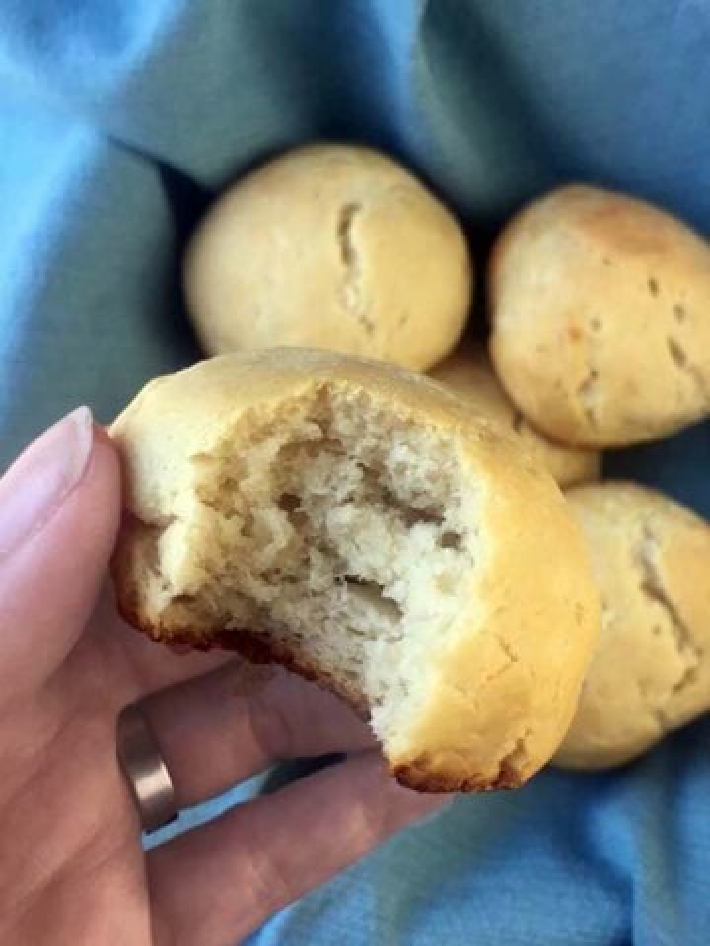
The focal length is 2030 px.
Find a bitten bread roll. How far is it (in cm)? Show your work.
Location: (361, 554)
Opposite edges: (133, 405), (574, 696)
Size in pixels = √((574 - 133)² + (696 - 405)²) = 528 px
True size ≈ 7.0 cm
Depth = focal length × true size / size in pixels = 2030 × 7.0 / 528 = 26.9 cm
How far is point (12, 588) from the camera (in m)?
0.28
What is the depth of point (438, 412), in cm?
26.6
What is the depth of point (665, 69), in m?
0.36
